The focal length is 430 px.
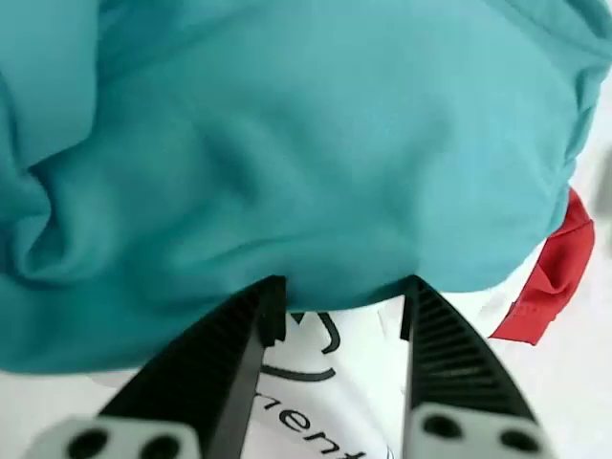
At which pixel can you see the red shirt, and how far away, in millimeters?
[549, 277], 204 millimeters

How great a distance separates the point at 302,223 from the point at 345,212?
0.048 ft

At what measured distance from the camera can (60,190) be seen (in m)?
0.146

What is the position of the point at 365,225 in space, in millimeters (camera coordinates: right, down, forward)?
(20, -2, 141)

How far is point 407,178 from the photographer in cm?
13.9

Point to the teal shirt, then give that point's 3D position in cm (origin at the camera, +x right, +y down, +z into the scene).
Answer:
[287,143], at (-0.6, -2.9, 14.2)

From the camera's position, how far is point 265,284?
0.421ft

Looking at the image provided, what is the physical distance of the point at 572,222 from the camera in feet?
0.663

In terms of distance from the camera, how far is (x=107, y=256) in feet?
0.483

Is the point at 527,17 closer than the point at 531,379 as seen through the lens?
Yes

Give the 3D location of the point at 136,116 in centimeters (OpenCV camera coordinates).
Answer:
(-5.8, -3.9, 14.8)

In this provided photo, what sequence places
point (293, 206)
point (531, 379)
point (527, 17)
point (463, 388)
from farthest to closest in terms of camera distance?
point (531, 379), point (527, 17), point (293, 206), point (463, 388)

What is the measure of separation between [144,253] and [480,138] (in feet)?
0.395

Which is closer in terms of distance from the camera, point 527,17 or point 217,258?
point 217,258

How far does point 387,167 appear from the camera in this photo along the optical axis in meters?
0.140

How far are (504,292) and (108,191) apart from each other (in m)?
0.170

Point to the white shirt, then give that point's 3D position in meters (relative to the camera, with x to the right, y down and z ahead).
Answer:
[336,382], at (0.011, 0.056, 0.160)

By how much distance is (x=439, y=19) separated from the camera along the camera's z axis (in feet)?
0.490

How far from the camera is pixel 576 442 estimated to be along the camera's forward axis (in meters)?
0.230

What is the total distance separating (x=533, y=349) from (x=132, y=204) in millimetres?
207
